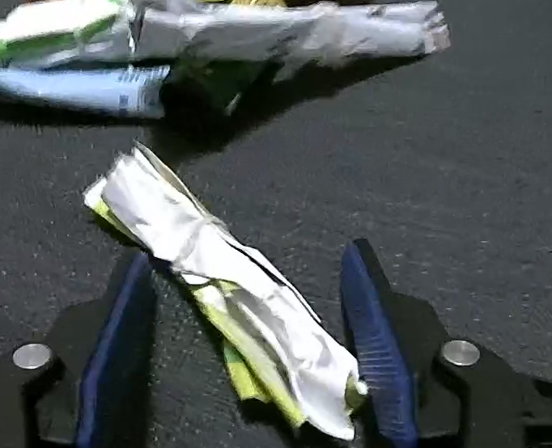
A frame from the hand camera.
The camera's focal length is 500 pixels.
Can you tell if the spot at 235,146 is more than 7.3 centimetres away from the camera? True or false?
True
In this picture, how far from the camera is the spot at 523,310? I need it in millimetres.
Approx. 117 millimetres
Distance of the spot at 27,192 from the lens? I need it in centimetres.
Approx. 14.4 centimetres
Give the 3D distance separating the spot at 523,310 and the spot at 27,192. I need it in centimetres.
Approx. 14.8 centimetres
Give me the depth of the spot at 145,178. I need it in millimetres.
Approx. 127 millimetres
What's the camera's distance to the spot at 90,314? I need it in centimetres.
Approx. 8.9 centimetres
